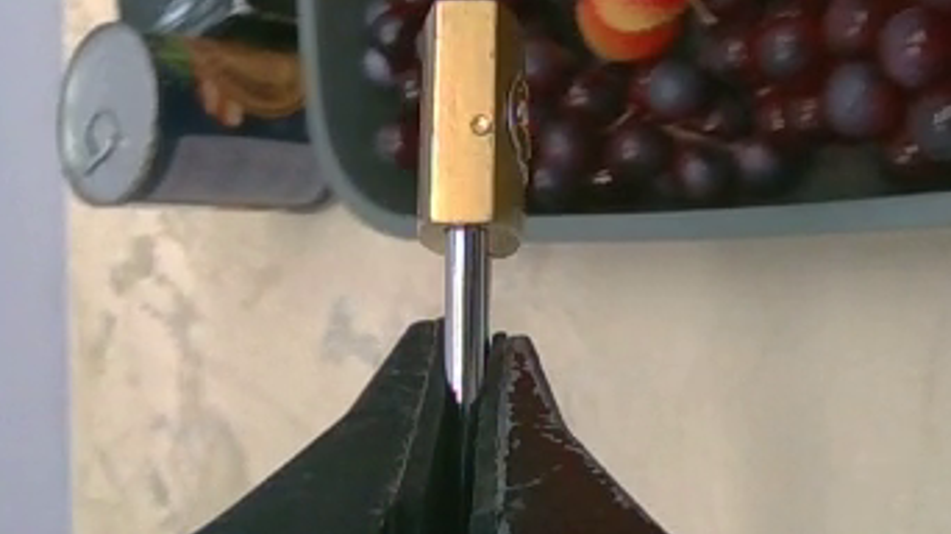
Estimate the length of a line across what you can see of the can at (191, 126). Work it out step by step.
Real size ≈ 6.7 cm
Opposite edges: (190, 203), (194, 36)
Size in the image = √((194 - 190)² + (203 - 36)²) = 167 px
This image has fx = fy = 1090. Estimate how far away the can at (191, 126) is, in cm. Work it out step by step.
Distance = focal length · real size / size in the image = 1090 · 6.7 / 167 = 43.7 cm
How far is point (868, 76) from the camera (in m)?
0.29
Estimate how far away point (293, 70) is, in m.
0.47
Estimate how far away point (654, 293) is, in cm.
39.4
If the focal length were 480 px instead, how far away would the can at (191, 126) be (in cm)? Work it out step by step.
Distance = focal length · real size / size in the image = 480 · 6.7 / 167 = 19.3 cm
